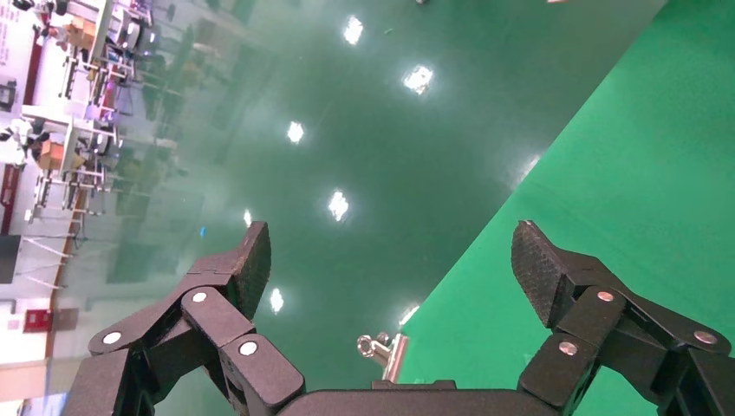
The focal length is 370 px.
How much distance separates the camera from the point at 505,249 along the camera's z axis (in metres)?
0.306

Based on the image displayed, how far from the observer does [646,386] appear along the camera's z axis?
0.101m

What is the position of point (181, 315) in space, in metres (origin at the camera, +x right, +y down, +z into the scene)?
(-0.051, 0.031, 0.106)

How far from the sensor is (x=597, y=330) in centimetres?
9.2

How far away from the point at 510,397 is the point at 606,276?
0.217 feet

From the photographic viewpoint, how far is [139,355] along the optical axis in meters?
0.092

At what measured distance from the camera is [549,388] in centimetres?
7.6

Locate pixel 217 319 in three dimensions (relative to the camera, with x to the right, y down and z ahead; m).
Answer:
(-0.038, 0.029, 0.097)

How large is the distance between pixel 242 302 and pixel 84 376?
0.154ft

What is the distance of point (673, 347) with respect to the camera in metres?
0.092

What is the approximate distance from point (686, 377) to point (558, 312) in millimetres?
37

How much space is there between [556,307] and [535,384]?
0.056 metres

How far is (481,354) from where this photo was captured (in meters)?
0.301

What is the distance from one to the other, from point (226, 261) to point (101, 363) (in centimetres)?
4.8

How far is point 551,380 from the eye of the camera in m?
0.078

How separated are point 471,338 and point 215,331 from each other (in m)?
0.262

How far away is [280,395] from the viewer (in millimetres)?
75

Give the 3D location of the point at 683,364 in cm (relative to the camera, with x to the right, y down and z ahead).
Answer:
(7.5, 3.7, 8.9)
